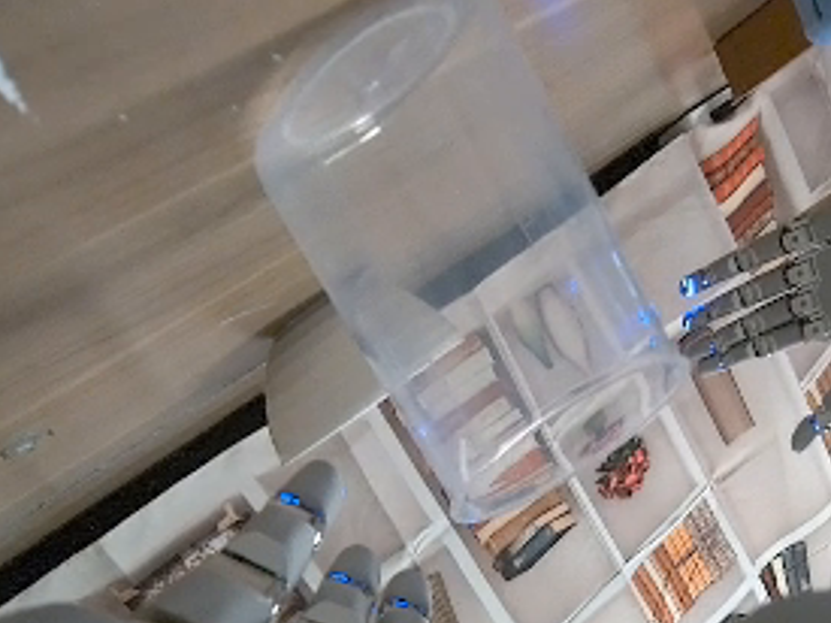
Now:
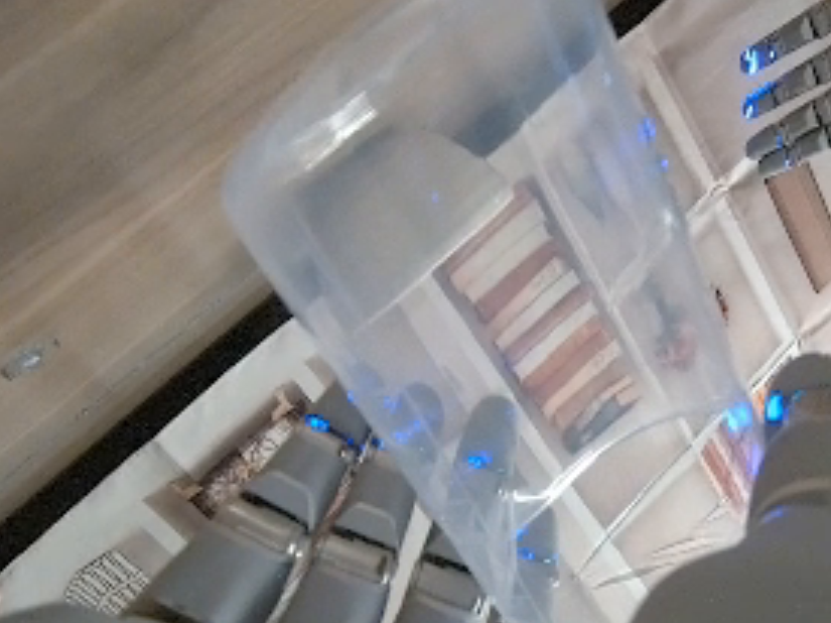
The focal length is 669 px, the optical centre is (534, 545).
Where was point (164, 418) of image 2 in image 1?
[115, 519]
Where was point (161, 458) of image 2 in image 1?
[102, 560]
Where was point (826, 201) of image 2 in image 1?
[731, 369]
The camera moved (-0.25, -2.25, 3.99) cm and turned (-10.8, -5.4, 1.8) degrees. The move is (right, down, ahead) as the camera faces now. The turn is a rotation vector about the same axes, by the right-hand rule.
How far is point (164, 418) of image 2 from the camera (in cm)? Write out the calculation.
Same point in image 1: (115, 519)
Lens distortion: small, but non-square pixels can throw off triangulation
Depth by eye: about 61.9 cm
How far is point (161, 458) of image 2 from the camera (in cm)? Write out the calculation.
Same point in image 1: (102, 560)
Lens distortion: small
Without the rotation = (102, 560) rotated by (10.8, 5.4, -1.8) degrees = (181, 448)
Disparity in x = 181 - 161 = 20 px
Pixels from centre = 181 - 534 = -353 px
Depth = (focal length * move right - pixels from centre * move ahead) / disparity = (669 * (-0.25) - (-353) * 3.99) / 20 = (-167.25 - (-1408.47)) / 20 = 1241.22 / 20 = 62.1 cm
